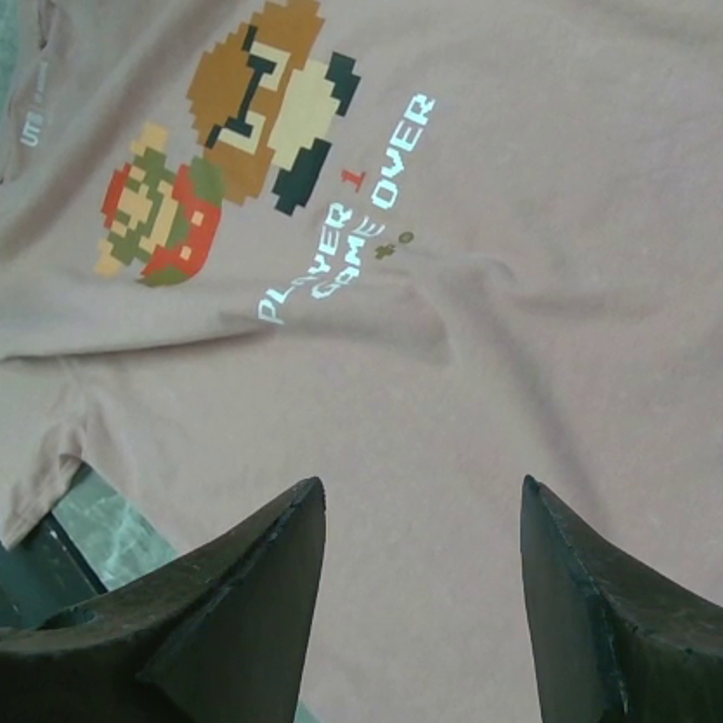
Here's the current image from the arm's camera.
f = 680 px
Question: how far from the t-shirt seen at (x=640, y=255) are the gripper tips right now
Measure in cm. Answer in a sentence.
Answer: The gap from the gripper tips to the t-shirt seen at (x=640, y=255) is around 16.8 centimetres.

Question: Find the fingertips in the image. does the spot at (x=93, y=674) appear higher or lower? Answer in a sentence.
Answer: The spot at (x=93, y=674) is lower in the image.

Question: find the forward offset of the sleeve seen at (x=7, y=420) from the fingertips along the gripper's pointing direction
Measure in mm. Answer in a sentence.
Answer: For the fingertips to be even with the sleeve seen at (x=7, y=420), the arm must advance 204 millimetres.

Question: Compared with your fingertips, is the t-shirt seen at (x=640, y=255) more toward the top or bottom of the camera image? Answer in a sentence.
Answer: The t-shirt seen at (x=640, y=255) is nearer the top of the camera image than the fingertips.

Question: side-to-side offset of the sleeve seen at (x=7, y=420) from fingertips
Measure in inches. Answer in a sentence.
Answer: Seen from the wrist camera, the sleeve seen at (x=7, y=420) is offset from the fingertips by 11.4 inches left.

